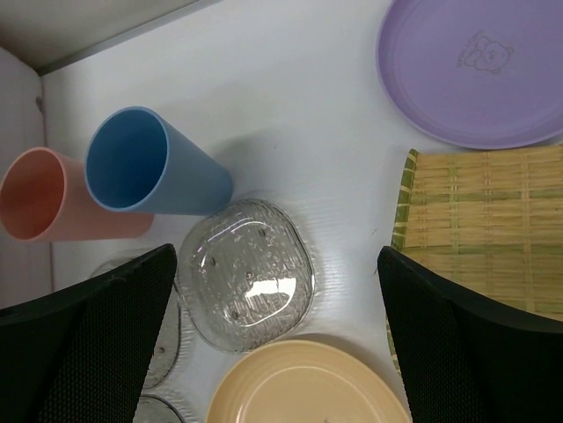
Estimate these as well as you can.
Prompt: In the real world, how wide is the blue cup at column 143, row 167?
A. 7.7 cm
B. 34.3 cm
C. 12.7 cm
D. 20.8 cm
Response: A

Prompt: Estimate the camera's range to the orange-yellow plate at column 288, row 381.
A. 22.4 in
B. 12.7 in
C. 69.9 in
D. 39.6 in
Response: B

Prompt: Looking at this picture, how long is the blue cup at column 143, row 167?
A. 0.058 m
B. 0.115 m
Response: B

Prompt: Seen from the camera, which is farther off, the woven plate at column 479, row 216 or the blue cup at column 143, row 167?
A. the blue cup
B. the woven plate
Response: A

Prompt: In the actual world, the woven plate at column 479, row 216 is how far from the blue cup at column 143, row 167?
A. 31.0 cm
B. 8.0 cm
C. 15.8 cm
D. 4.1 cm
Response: A

